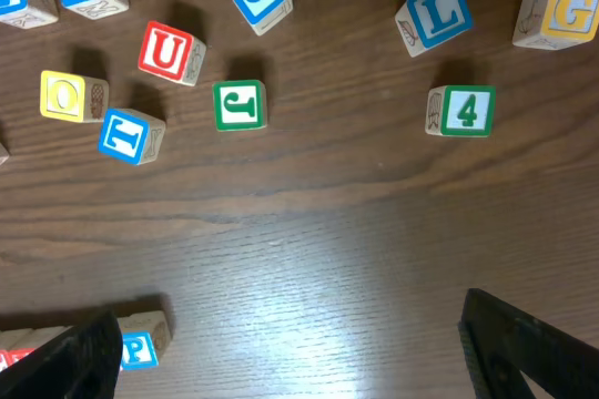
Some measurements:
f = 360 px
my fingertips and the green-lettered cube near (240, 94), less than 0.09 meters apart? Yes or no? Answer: no
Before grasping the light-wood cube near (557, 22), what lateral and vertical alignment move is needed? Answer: Shift 0.157 meters right and 0.078 meters up.
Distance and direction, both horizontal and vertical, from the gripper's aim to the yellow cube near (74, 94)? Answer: 0.134 meters left and 0.036 meters up, then it's aligned.
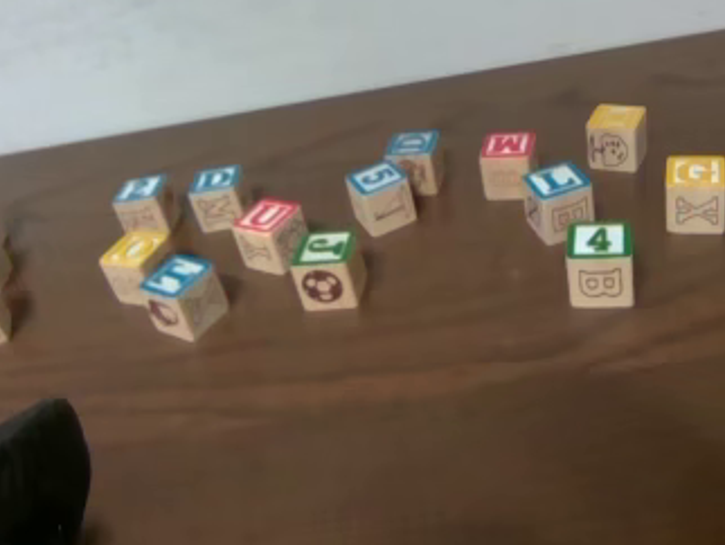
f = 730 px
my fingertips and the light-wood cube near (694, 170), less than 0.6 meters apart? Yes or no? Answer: yes
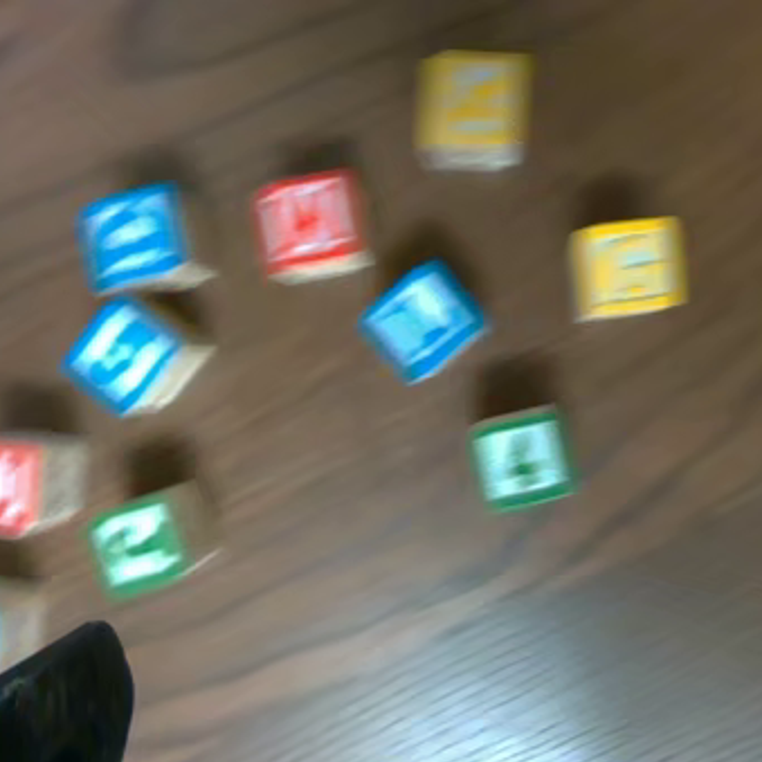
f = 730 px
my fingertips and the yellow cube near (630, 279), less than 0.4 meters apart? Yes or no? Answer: yes
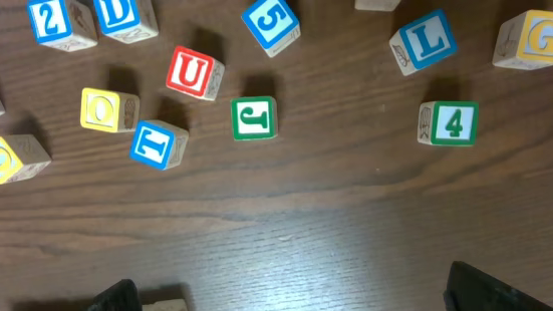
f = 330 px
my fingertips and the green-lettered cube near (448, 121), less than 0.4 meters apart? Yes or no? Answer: yes
